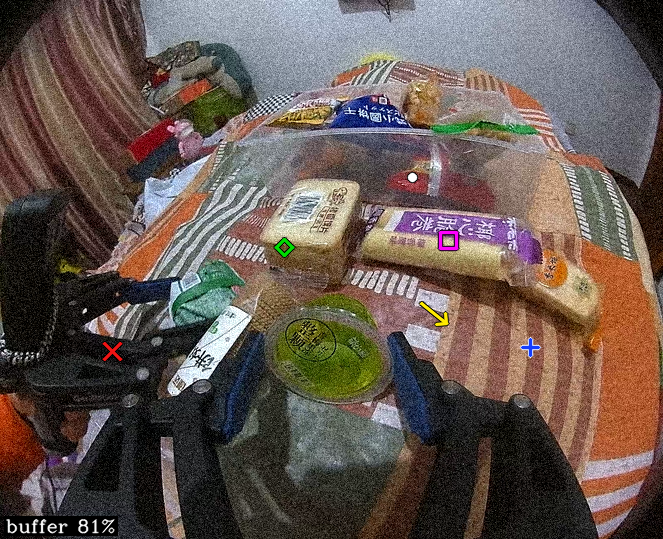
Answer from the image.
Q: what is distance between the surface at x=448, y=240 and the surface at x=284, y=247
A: Roughly 9.7 centimeters in a straight line.
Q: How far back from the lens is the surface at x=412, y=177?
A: Estimated at 17.6 centimeters.
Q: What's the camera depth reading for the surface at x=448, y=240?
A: 13.2 centimeters from the camera.
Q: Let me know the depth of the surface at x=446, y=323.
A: Around 12.9 centimeters.
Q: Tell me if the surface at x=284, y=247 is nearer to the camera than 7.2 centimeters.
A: No
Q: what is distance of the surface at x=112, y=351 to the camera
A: The depth is 10.0 centimeters.
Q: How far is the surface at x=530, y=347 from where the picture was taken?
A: It's roughly 10.5 centimeters from the lens.
